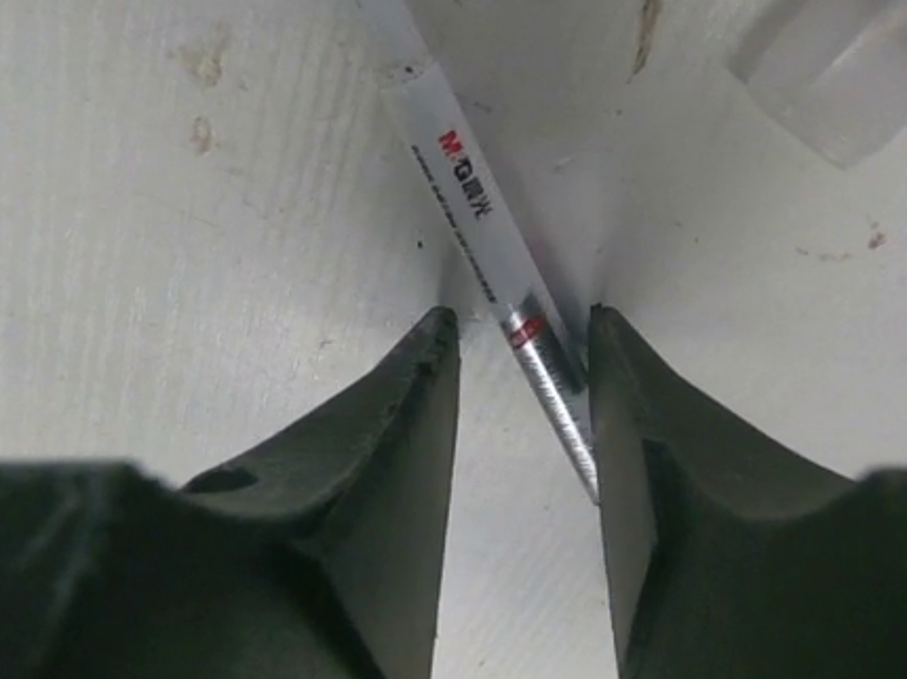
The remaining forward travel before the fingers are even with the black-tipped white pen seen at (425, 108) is 0.013m.
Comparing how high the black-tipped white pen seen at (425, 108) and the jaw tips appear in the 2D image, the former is higher.
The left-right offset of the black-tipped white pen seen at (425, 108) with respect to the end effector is 0.015m to the left.
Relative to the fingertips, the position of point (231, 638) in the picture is lower.
